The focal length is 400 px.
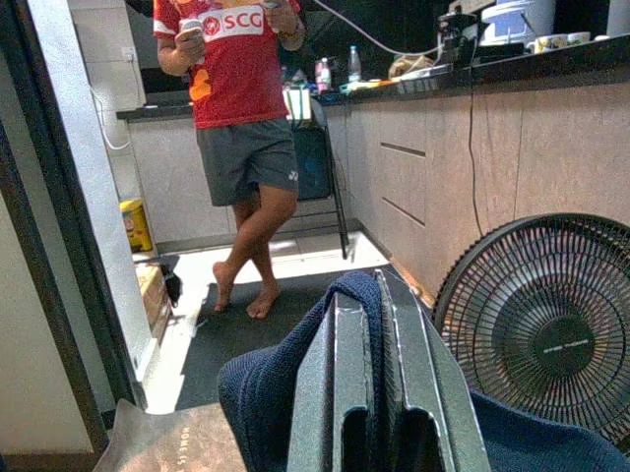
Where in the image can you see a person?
(241, 128)

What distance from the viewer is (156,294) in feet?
4.619

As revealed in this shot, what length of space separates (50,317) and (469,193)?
102.5 centimetres

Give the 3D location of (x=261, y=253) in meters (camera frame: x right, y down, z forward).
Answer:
(-0.227, 0.068, 1.565)

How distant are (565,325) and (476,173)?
0.592m

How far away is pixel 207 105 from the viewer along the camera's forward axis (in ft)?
4.392

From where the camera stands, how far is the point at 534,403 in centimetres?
51.7

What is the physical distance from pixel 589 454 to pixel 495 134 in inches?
36.09

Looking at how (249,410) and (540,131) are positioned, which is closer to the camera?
(249,410)

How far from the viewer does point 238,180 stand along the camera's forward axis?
140.8cm

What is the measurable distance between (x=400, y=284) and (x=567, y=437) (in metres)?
0.091

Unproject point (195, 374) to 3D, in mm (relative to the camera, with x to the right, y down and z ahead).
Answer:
(-382, 425, 1230)

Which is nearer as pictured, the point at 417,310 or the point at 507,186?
the point at 417,310

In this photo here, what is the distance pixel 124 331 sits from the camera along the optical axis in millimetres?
1055

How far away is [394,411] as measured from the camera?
2.48 inches

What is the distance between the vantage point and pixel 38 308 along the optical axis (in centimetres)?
81.4

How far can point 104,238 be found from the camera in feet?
3.356

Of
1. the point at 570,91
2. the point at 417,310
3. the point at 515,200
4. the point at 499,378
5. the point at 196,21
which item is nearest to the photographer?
the point at 417,310
